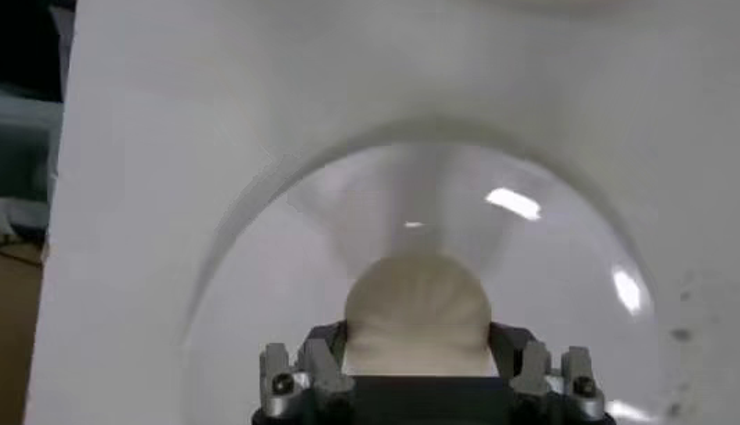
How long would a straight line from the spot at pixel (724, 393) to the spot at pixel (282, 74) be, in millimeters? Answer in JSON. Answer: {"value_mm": 398}
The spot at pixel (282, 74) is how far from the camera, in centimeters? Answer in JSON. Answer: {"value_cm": 30.8}
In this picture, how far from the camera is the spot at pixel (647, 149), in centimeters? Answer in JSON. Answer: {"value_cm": 32.4}
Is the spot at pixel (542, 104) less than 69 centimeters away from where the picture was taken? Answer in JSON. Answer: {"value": true}
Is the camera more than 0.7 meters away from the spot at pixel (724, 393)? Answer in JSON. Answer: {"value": false}
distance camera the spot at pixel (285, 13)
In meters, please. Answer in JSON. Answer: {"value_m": 0.310}
